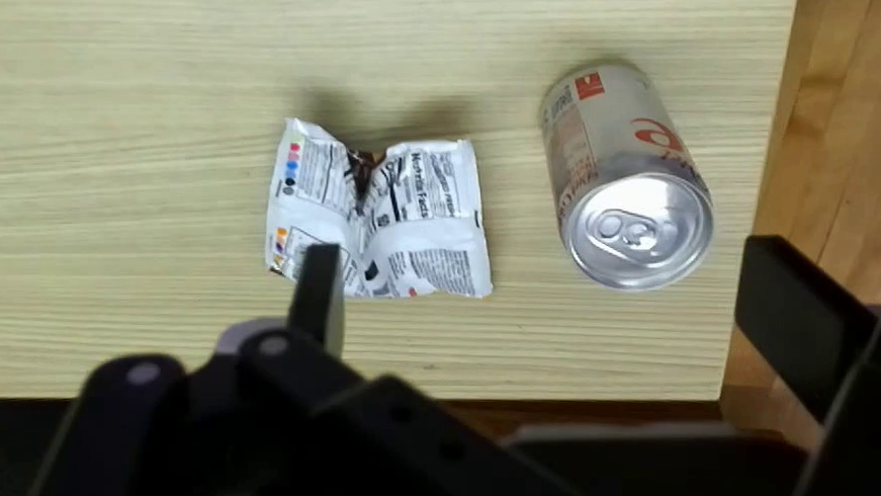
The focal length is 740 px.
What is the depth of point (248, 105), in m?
0.379
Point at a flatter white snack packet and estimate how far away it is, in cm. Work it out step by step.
Position in the image: (388, 205)
Edge pixels: (269, 201), (482, 227)
Size in the image = √((482 − 269)² + (227 − 201)²) = 215 px
Physical size ≈ 11.2 cm
Distance = focal length × physical size ÷ size in the image = 740 × 11.2 ÷ 215 = 38.5 cm
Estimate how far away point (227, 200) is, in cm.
41.1
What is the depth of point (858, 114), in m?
1.103
